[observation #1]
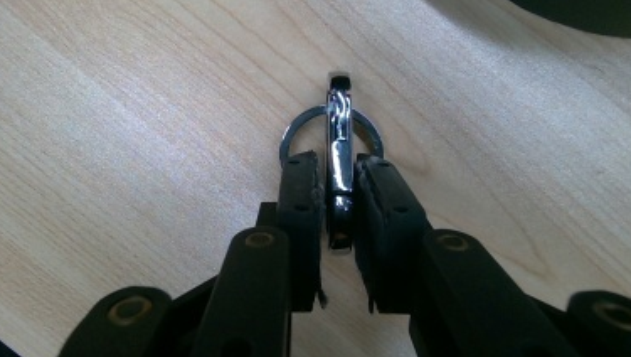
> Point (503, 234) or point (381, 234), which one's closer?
point (381, 234)
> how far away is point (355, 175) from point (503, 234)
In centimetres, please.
5.3
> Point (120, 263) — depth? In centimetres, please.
11.7
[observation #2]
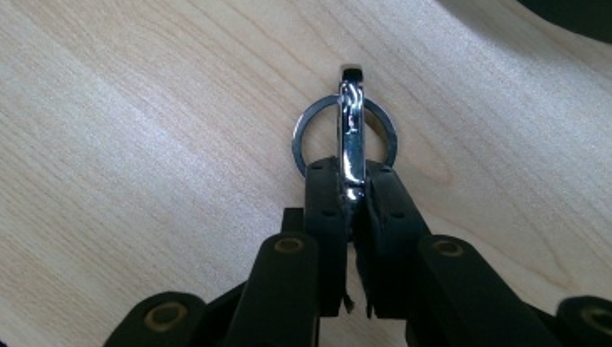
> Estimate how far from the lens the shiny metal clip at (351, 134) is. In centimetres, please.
8.7
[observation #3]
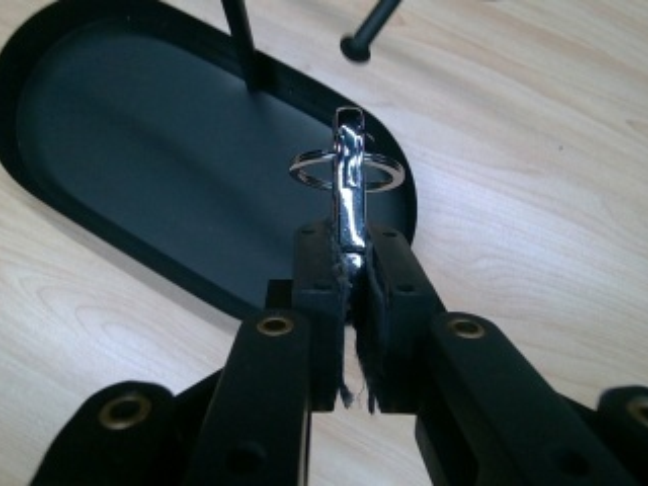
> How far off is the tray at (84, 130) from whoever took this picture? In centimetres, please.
30.2
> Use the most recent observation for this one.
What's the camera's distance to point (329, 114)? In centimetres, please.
30.3
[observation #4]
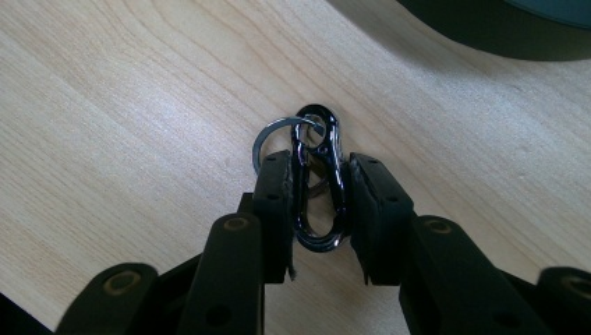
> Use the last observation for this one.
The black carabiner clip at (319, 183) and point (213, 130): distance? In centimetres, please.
4.5
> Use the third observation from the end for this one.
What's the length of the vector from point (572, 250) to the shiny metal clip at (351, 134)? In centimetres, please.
7.8
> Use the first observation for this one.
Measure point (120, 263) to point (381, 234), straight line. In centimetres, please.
9.0
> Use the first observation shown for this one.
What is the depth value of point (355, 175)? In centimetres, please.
9.2
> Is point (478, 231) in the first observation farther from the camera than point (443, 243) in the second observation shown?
yes
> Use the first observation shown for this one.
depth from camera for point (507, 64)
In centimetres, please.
10.5
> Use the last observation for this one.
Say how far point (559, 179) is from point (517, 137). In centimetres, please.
2.0
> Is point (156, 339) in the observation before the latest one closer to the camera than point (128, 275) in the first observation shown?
no
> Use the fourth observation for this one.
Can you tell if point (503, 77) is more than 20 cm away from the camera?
no
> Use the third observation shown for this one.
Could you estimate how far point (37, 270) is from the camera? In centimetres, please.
29.0
